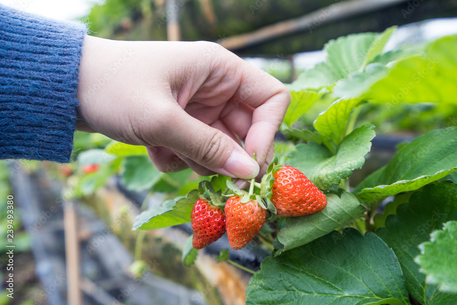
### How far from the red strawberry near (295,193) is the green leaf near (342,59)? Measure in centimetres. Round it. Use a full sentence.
The vector from the green leaf near (342,59) to the red strawberry near (295,193) has a length of 18 centimetres.

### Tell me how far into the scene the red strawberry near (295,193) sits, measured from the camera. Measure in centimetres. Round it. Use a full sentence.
The distance from the camera to the red strawberry near (295,193) is 19 centimetres.

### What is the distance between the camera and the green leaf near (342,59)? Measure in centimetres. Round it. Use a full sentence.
In camera coordinates, the green leaf near (342,59) has a depth of 32 centimetres.

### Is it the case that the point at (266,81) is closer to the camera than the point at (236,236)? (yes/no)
No.

